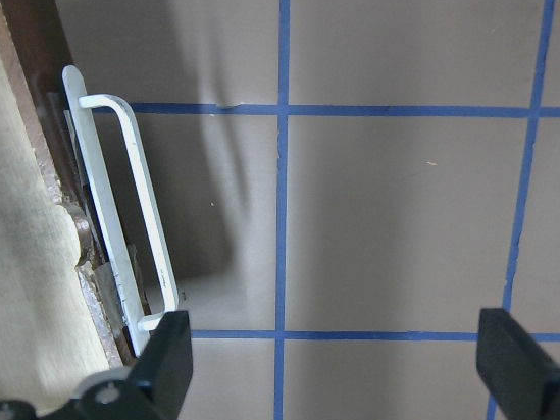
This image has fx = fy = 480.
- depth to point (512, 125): 44.2 cm.
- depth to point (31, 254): 36.8 cm.
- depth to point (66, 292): 37.3 cm.
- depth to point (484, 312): 14.0 cm.
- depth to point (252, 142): 45.8 cm.
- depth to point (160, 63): 44.2 cm.
